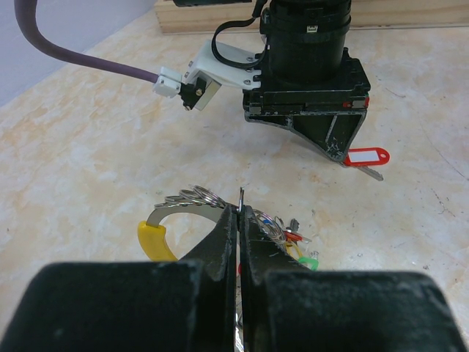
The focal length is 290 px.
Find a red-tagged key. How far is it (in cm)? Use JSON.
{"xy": [362, 157], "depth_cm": 30.5}
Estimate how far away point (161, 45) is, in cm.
50.2
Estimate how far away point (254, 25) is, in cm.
47.0
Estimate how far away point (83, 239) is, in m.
0.30
